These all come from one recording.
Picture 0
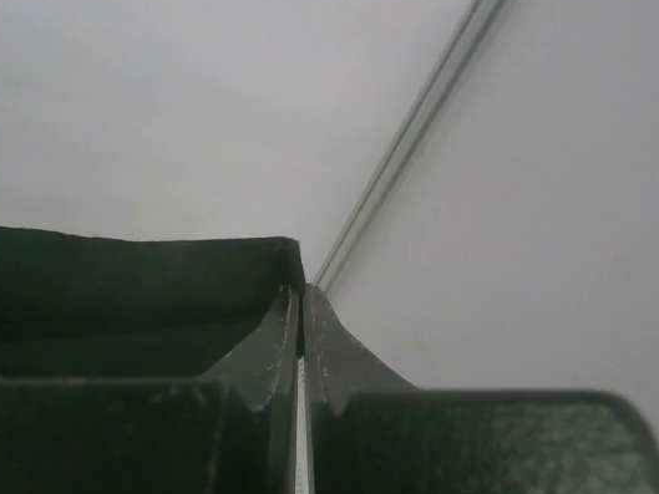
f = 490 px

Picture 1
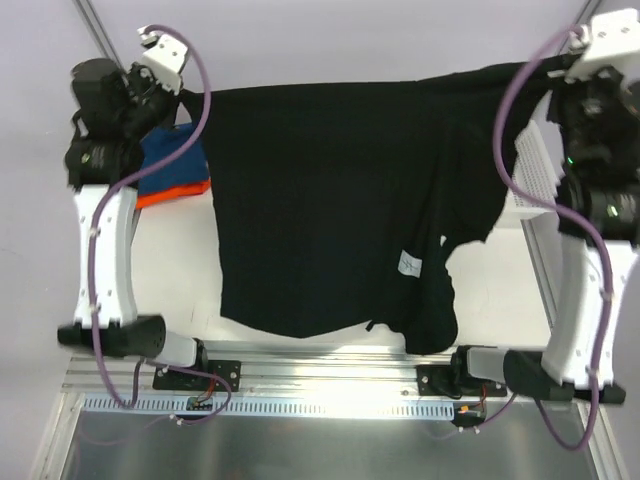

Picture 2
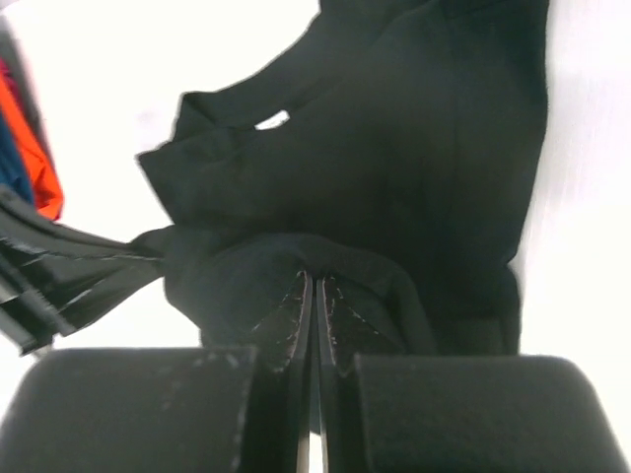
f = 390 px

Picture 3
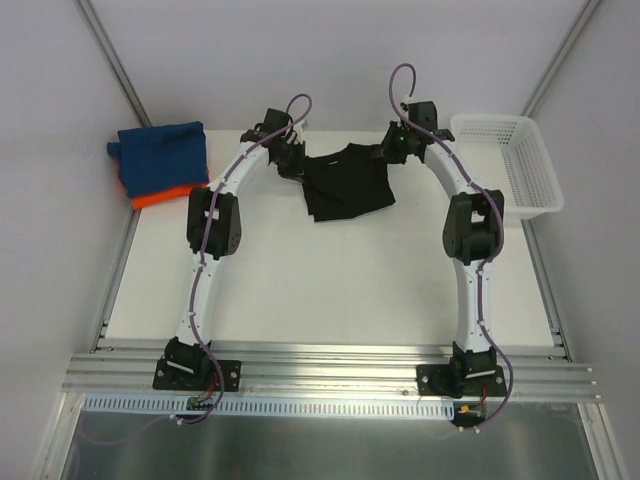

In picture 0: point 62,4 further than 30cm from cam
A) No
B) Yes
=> B)
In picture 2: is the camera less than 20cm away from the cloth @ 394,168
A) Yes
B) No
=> B)
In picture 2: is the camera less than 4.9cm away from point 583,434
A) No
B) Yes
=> B)
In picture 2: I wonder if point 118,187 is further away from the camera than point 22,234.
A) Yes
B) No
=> A)
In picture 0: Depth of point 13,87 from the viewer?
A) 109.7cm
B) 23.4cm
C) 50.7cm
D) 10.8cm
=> C)
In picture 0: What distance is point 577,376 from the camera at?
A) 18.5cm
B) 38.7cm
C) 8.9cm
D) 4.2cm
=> B)
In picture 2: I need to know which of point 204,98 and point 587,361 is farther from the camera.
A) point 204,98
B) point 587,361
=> A)
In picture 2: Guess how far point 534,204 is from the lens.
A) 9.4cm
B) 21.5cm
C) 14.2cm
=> B)
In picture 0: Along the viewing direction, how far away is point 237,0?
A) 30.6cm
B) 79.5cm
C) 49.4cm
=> C)
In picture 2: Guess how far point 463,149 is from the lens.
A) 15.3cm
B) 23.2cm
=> B)
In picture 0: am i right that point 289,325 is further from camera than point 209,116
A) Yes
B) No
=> B)
